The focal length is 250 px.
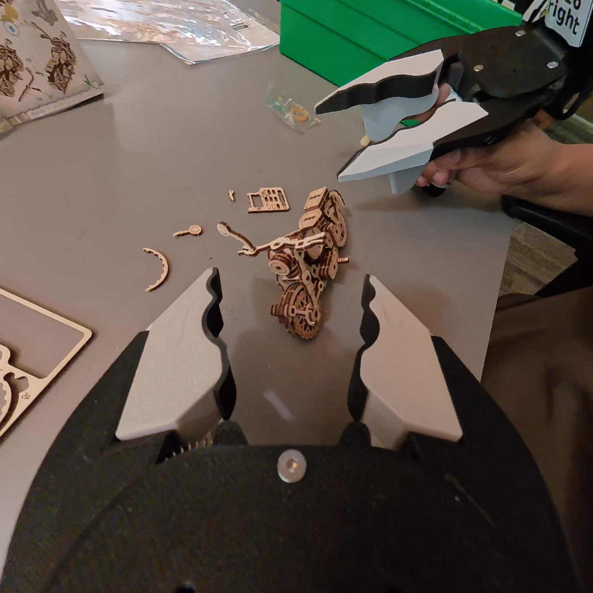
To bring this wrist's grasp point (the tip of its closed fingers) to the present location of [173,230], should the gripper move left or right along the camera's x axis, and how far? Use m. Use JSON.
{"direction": "left", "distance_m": 0.097}

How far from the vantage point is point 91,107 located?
23.7cm

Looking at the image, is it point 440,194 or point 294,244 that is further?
point 440,194

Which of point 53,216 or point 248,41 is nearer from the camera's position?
point 53,216

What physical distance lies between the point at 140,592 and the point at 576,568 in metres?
0.207

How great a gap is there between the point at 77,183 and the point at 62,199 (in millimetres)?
18

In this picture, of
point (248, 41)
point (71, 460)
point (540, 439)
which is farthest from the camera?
point (248, 41)

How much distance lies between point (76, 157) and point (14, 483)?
22.7cm

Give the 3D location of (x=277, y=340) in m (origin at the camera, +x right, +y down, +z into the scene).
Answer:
(-0.013, 0.031, 0.173)

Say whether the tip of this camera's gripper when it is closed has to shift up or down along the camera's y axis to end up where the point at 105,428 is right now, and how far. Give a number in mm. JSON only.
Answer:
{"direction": "down", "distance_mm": 46}

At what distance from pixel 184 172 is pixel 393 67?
19.3 cm

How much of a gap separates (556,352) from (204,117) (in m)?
0.384

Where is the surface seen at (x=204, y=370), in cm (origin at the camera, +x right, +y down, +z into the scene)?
(-2.8, 2.2, 7.5)

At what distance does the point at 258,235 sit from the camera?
0.210 metres

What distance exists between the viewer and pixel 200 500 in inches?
1.79

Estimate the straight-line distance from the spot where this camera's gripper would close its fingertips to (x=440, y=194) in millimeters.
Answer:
234

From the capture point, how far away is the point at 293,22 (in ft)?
1.089

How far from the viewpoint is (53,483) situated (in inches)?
1.99

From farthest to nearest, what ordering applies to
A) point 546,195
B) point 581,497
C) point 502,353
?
point 546,195, point 502,353, point 581,497

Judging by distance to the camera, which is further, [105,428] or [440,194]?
[440,194]

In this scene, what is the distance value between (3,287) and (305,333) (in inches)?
7.36

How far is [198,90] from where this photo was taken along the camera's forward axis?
286 millimetres

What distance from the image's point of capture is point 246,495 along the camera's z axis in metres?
0.046

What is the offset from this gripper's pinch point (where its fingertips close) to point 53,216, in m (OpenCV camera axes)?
(-0.175, -0.043, 0.027)

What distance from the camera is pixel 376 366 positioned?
0.251ft

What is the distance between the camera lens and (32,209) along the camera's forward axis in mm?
178

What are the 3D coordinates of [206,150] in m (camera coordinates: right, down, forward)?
(-0.088, -0.144, 0.244)
